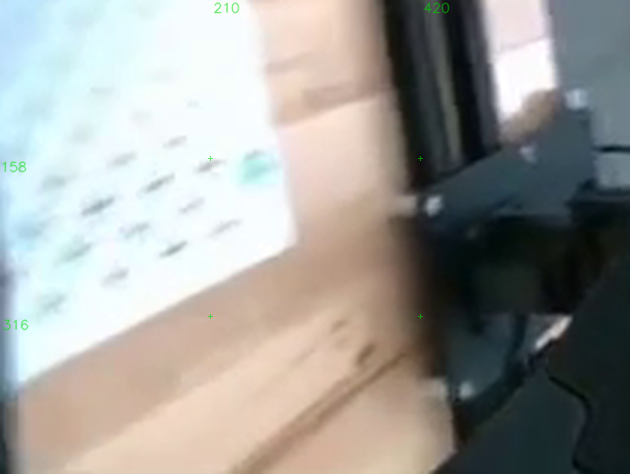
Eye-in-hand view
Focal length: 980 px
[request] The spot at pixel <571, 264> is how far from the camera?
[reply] 50.7cm
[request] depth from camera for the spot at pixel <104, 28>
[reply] 23.0cm
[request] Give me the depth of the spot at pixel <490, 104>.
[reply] 56.6cm
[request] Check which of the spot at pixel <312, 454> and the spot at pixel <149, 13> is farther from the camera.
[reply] the spot at pixel <312, 454>
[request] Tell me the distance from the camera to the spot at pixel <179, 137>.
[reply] 24.6cm
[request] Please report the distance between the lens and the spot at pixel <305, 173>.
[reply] 47.9cm
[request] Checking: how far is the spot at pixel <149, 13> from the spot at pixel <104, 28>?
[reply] 1.3cm
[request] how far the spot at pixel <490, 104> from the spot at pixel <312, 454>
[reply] 21.8cm
